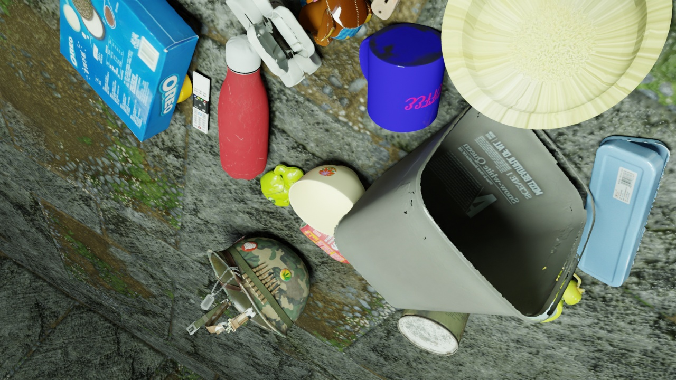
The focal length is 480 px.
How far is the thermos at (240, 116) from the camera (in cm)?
68.3
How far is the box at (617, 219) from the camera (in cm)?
55.5
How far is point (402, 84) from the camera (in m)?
0.487
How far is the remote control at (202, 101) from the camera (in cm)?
76.5
